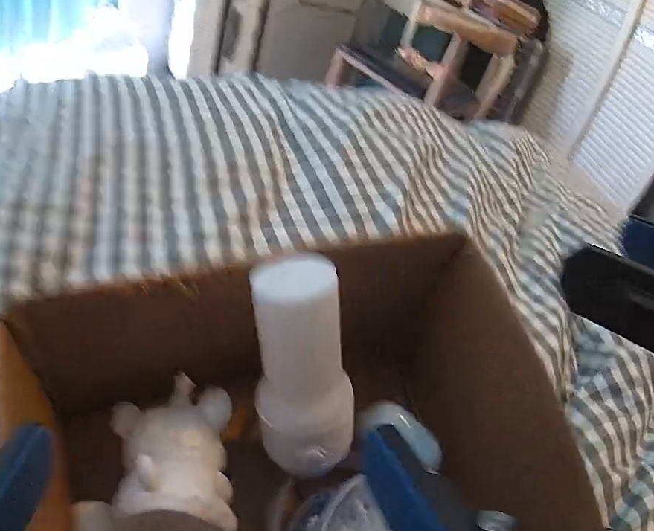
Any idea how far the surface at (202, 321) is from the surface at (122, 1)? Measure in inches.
approximately 82.2 inches

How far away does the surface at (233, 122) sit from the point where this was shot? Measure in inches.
approximately 16.3 inches

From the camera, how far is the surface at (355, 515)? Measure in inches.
approximately 5.7 inches

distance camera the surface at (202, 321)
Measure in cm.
approximately 19.1 centimeters

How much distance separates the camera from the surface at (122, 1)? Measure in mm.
approximately 1672 millimeters

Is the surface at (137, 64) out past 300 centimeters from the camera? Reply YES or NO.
NO

